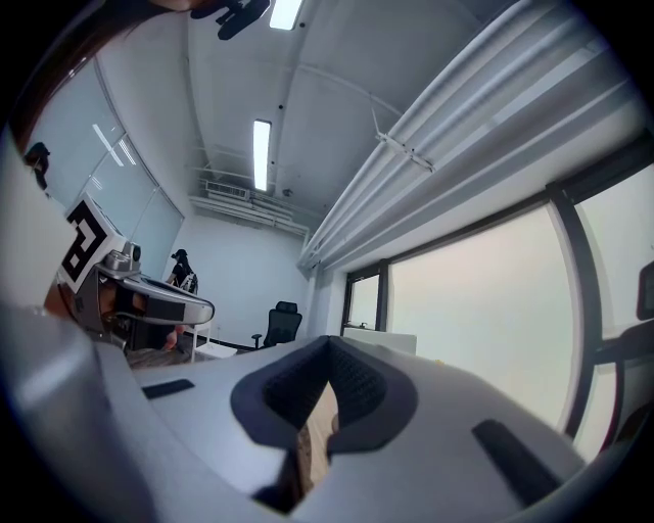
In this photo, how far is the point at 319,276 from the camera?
10.573 feet

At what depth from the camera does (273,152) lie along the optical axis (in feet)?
7.165

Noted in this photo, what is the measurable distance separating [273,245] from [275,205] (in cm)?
90.2

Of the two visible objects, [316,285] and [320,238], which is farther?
[316,285]

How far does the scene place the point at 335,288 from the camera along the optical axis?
2.549m

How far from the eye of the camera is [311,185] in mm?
2792

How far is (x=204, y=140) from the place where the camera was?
189.1 cm

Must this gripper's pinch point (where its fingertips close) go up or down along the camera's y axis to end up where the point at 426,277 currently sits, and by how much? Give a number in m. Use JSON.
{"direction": "down", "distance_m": 0.108}

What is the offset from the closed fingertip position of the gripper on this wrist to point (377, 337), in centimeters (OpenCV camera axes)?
(15.7, 19.3, 34.0)

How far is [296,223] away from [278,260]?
0.948 m

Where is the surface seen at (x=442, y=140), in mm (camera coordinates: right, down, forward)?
(618, -654, 605)

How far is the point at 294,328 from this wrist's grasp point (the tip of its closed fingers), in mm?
2423

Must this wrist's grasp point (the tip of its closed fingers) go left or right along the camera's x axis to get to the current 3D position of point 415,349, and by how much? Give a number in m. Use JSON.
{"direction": "right", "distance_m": 0.260}

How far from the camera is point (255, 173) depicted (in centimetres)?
203.2

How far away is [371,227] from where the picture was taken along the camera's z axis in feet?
5.388

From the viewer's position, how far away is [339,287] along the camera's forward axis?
8.466ft

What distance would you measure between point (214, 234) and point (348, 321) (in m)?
3.425

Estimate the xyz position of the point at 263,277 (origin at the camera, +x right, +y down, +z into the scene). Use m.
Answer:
(-1.439, 0.378, 3.172)

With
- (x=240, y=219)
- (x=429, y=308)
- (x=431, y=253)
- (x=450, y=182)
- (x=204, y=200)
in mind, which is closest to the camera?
(x=450, y=182)

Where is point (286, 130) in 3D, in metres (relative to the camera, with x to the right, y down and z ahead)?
(-0.613, -1.842, 1.775)

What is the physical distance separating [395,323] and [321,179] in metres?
2.558

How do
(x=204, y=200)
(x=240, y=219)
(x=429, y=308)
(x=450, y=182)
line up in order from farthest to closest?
(x=240, y=219), (x=204, y=200), (x=429, y=308), (x=450, y=182)

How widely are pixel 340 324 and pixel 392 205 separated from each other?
195.2 centimetres

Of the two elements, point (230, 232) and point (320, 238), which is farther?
point (230, 232)

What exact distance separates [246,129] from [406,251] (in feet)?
9.482

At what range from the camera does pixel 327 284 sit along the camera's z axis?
109.54 inches
